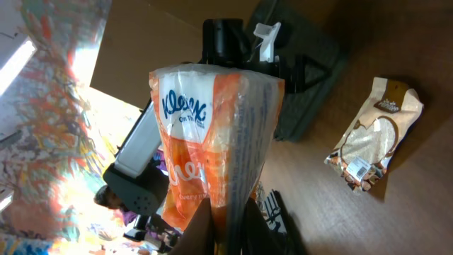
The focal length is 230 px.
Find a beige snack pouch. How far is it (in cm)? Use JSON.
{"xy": [359, 159], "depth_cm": 47.9}
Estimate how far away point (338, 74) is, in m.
0.691
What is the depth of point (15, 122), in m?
2.601
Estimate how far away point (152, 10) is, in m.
0.875
